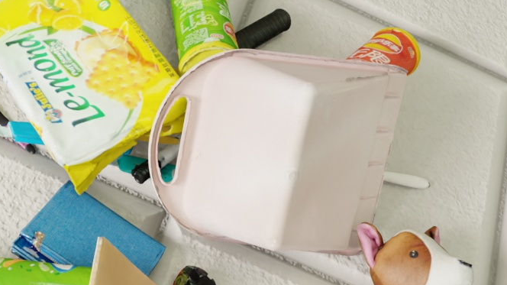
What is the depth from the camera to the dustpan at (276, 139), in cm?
75.3
